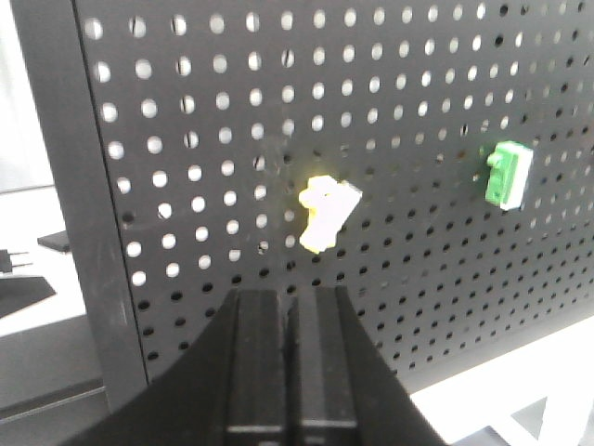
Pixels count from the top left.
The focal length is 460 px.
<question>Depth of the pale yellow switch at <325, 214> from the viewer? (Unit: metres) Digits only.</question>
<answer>0.228</answer>
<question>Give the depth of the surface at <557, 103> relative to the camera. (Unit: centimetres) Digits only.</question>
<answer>28.8</answer>
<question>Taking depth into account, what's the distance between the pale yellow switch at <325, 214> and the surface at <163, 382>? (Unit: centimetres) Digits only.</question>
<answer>16.1</answer>
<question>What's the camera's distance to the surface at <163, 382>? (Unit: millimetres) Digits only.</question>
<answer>74</answer>
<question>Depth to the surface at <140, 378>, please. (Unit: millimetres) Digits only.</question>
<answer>235</answer>
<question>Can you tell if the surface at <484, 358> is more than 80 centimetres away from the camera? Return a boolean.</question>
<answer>false</answer>
